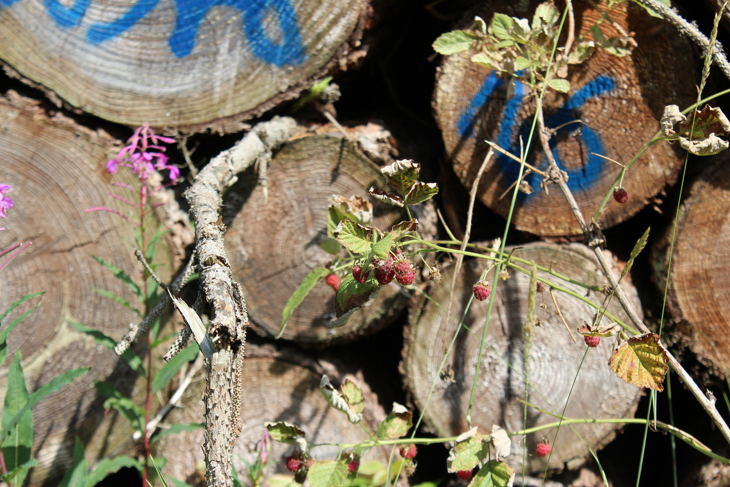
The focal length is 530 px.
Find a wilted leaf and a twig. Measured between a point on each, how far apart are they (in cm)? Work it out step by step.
Wilted leaf: at (301, 295), depth ≈ 49.1 cm
Twig: at (155, 310), depth ≈ 49.5 cm
Offset across the image ≈ 13.8 cm
Depth offset = 49.5 - 49.1 = 0.4 cm
Distance = sqrt(offset across the image^2 + depth offset^2) = sqrt(13.8^2 + 0.4^2) = 13.8 cm
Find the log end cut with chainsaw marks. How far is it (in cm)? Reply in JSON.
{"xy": [510, 357], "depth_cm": 60.8}
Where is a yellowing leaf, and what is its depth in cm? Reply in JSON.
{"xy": [641, 361], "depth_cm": 41.4}
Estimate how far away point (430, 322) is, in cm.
62.5
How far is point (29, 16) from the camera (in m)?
0.627
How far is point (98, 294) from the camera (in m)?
0.629
